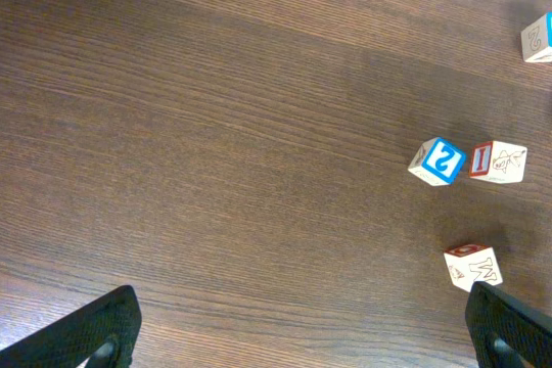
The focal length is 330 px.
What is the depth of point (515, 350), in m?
0.074
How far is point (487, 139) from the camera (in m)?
0.310
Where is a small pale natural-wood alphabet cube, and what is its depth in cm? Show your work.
Location: (471, 262)
Edge pixels: (450, 274), (496, 259)
Apparent span = sqrt((496 - 450)^2 + (274 - 259)^2) = 48 px
Physical span ≈ 3.9 cm
Depth = focal length * physical span / apparent span = 330 * 3.9 / 48 = 26.8 cm
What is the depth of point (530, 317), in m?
0.072
